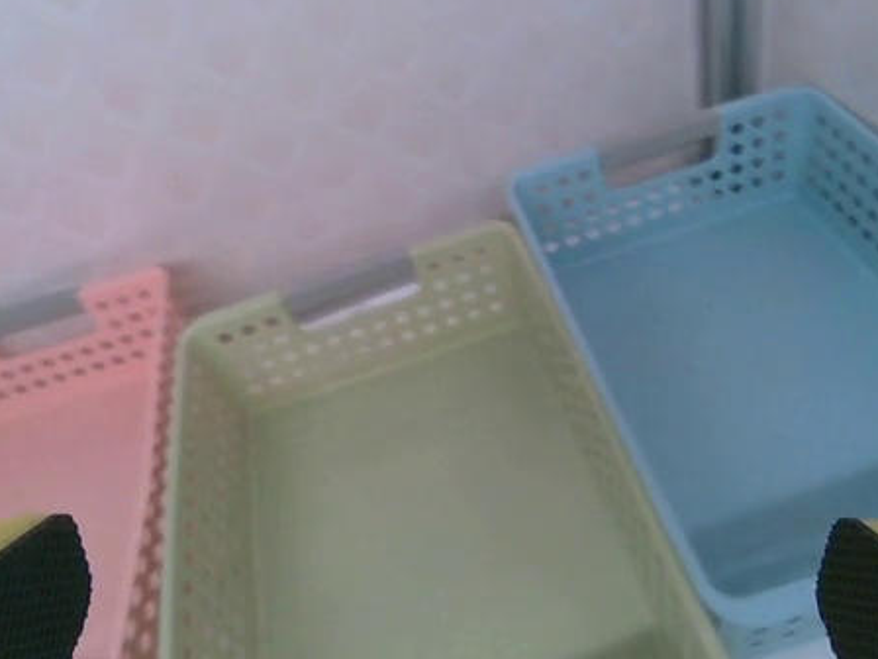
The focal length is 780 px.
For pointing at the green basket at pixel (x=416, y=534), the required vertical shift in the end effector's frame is down.
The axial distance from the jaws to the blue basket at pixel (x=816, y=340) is 30.7 cm.
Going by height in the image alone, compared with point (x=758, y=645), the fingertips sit higher.
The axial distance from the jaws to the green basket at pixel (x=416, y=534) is 23.3 cm.
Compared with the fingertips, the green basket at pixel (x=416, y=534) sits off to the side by 2.0 cm left.
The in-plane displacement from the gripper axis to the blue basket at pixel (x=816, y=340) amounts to 20.6 cm right and 16.2 cm down.
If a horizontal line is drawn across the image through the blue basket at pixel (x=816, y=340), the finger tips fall below it.
